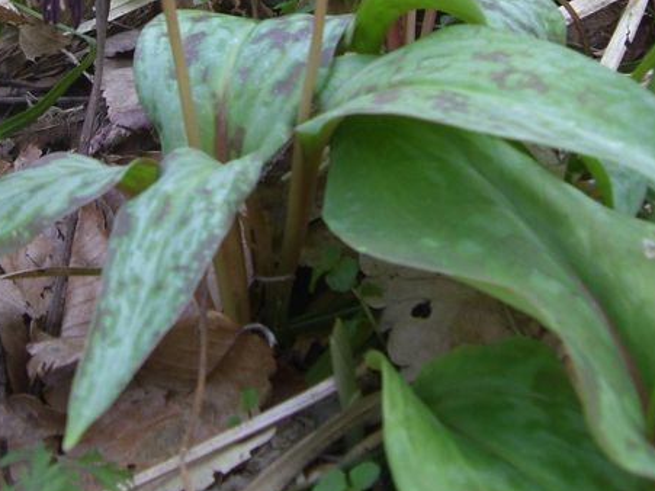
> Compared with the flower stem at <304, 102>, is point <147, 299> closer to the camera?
yes
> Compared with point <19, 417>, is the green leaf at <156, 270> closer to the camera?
yes
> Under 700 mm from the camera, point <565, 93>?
yes
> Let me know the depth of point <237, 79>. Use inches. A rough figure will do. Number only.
14
